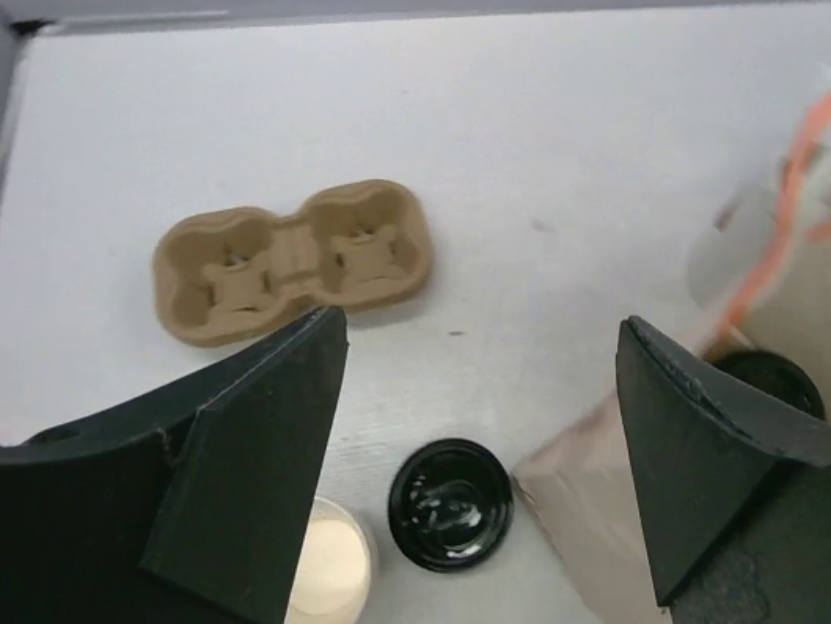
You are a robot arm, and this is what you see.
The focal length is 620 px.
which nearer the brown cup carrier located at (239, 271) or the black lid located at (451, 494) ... the black lid
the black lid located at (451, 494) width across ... 89 mm
